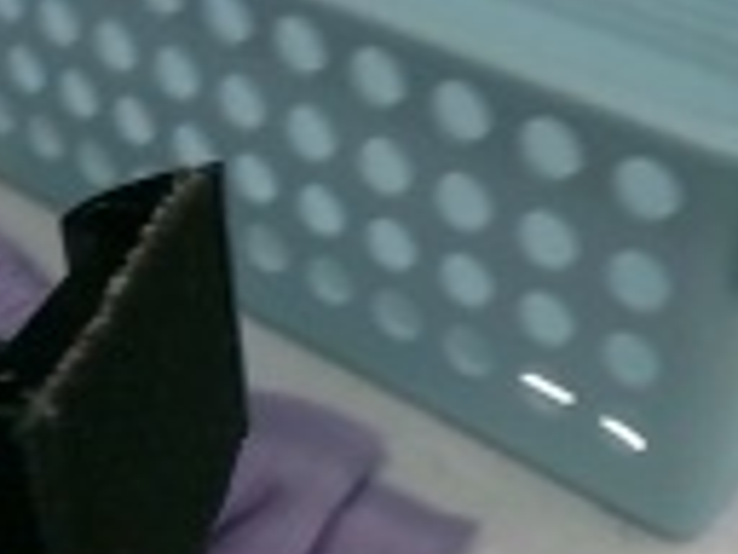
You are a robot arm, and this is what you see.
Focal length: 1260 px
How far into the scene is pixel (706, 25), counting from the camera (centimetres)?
32.2 centimetres

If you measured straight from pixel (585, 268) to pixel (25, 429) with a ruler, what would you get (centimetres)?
11.4 centimetres

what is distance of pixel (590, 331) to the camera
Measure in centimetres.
18.3 centimetres

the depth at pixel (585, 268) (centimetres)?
17.7 centimetres

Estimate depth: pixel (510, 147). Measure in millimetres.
173 millimetres

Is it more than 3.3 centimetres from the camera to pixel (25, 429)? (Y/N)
Y

